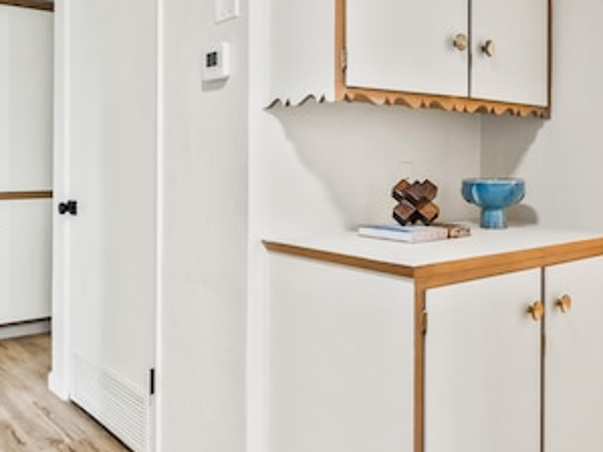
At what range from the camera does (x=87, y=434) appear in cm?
278

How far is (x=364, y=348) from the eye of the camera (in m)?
1.55

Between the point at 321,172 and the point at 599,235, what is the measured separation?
858mm

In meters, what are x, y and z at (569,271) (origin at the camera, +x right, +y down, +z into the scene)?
(0.74, 0.12, 1.82)

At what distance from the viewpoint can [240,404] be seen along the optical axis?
6.24 feet

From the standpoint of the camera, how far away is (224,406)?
1.97m

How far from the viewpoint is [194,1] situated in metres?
2.04

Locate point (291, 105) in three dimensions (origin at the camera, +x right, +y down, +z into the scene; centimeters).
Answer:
(-3, -33, 180)

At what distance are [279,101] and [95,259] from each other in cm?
143

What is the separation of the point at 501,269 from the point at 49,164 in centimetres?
340

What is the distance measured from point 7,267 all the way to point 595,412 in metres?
3.42

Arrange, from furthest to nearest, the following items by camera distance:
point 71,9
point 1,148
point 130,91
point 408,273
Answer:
point 1,148
point 71,9
point 130,91
point 408,273

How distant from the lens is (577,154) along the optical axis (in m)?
2.14

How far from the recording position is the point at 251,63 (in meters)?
1.78

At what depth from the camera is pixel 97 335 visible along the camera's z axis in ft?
9.33

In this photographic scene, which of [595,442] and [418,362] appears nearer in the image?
[418,362]

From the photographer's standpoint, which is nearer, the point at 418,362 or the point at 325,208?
the point at 418,362

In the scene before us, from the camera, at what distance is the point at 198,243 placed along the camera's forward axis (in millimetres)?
2060

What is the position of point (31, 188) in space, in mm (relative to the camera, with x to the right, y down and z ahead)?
(-1666, -240, 4186)

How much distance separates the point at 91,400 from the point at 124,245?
30.0 inches

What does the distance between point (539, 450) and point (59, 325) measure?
2.24 m

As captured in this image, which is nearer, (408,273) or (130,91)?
(408,273)

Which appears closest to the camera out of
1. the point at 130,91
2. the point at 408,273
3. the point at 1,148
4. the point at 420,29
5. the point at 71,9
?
the point at 408,273
